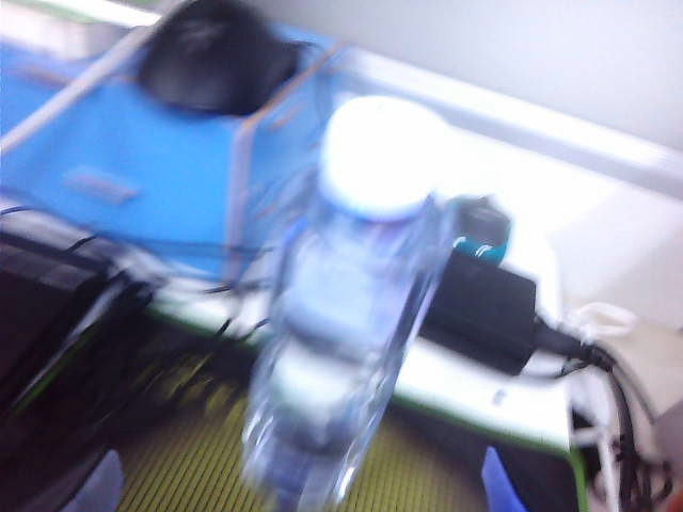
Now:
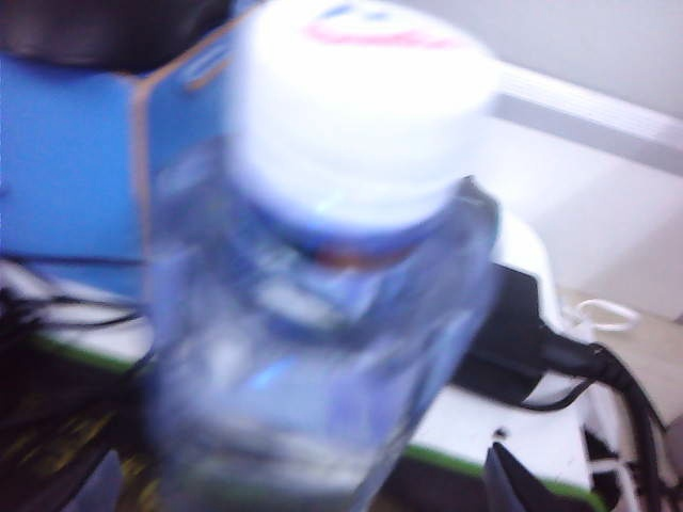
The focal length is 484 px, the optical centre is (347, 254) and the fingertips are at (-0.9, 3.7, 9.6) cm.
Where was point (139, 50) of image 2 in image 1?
[241, 100]
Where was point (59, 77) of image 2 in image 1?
[186, 118]
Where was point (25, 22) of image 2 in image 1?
[168, 81]
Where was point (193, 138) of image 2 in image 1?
[277, 160]
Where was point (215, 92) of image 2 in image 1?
[291, 127]
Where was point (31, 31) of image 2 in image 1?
[173, 87]
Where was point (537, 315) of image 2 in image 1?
[533, 308]
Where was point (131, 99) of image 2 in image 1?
[237, 134]
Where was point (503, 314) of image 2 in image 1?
[505, 304]
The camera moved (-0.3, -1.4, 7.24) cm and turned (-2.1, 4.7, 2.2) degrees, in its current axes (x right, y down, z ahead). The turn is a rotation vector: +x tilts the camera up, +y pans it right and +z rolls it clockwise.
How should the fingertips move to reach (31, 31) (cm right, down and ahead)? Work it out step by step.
Match in image 1: (173, 87)
Lens distortion: small
With the camera's turn undone = (173, 87) rotated by (2.1, -4.7, -2.2) degrees = (117, 69)
Parallax in x = 117 − 31 = 86 px
Pixels from centre = 117 − 347 = -230 px
Depth = (focal length × move right − pixels from centre × move ahead) ÷ parallax = (484 × (-0.3) − (-230) × 7.24) ÷ 86 = (-145.2 − (-1665.2)) ÷ 86 = 1520 ÷ 86 = 17.7 cm
Right of the camera = (x − centre x) × depth ÷ focal length = (31 − 347) × 17.7 ÷ 484 = -11.6 cm
Down from the camera = (y − centre y) × depth ÷ focal length = (31 − 254) × 17.7 ÷ 484 = -8.2 cm
From the fingertips = (right, down, depth) − fingertips = (-11.6, -8.2, 17.7) − (-0.9, 3.7, 9.6) = (-10.7, -11.9, 8.1) cm
Between the fingers? no
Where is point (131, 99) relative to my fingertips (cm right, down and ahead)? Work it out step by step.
Match in image 1: (237, 134)
Lens distortion: small
With the camera's turn undone = (237, 134) rotated by (2.1, -4.7, -2.2) degrees = (188, 117)
Parallax in x = 188 − 131 = 57 px
Pixels from centre = 188 − 347 = -159 px
Depth = (focal length × move right − pixels from centre × move ahead) ÷ parallax = (484 × (-0.3) − (-159) × 7.24) ÷ 57 = (-145.2 − (-1151.16)) ÷ 57 = 1005.96 ÷ 57 = 17.6 cm
Right of the camera = (x − centre x) × depth ÷ focal length = (131 − 347) × 17.6 ÷ 484 = -7.9 cm
Down from the camera = (y − centre y) × depth ÷ focal length = (99 − 254) × 17.6 ÷ 484 = -5.6 cm
From the fingertips = (right, down, depth) − fingertips = (-7.9, -5.6, 17.6) − (-0.9, 3.7, 9.6) = (-7.0, -9.3, 8.0) cm
Between the fingers? no
